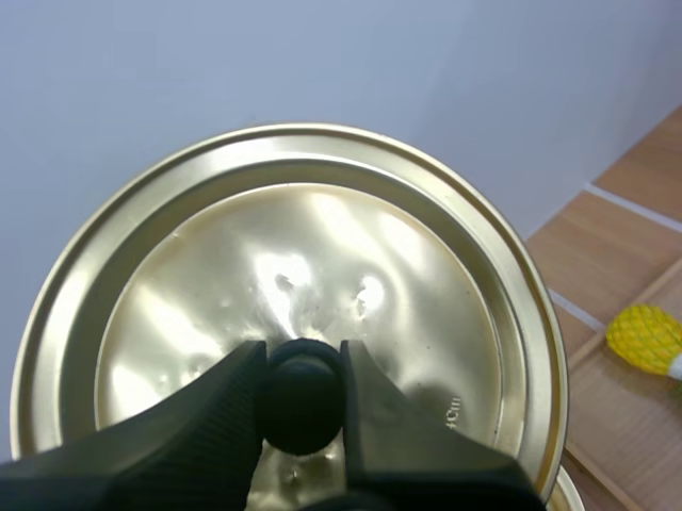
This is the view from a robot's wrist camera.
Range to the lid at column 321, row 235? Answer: 15.5 centimetres
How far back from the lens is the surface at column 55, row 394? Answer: 13.8 centimetres
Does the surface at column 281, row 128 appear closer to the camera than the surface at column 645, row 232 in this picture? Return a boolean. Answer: True
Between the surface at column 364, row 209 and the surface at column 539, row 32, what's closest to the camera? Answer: The surface at column 364, row 209
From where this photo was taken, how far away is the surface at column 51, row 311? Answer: 14.1 centimetres
